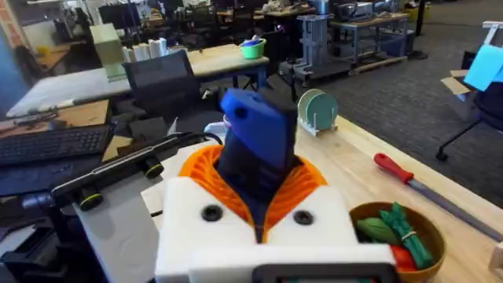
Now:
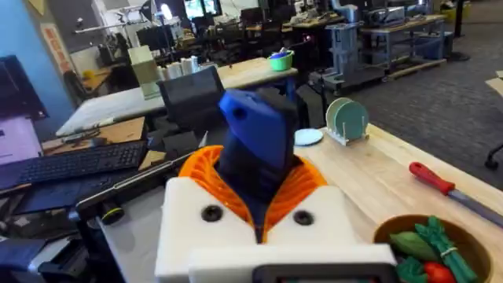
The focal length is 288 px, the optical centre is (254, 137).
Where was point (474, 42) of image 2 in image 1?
[432, 41]
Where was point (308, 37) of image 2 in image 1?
[279, 26]
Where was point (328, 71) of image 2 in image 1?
[298, 62]
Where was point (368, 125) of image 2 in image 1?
[337, 116]
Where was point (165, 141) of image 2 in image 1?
[132, 126]
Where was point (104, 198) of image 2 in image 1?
[82, 183]
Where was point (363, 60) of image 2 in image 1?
[331, 52]
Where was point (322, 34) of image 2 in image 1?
[293, 25]
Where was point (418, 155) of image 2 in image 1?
[382, 146]
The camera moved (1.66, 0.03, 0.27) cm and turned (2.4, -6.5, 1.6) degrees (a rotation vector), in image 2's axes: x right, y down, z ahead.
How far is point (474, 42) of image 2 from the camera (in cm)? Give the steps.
Match in image 1: (432, 41)
Lens distortion: small
With the camera's turn undone = (432, 41) rotated by (-2.4, 6.5, -1.6) degrees = (475, 41)
Shift in x = 475 - 474 = 1 px, too small to triangulate
Depth ~ 519.2 cm
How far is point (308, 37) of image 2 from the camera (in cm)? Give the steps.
Match in image 1: (279, 26)
Lens distortion: small
With the camera's turn undone = (279, 26) rotated by (-2.4, 6.5, -1.6) degrees = (309, 37)
Shift in x = 309 - 308 = 1 px, too small to triangulate
Depth ~ 479.4 cm
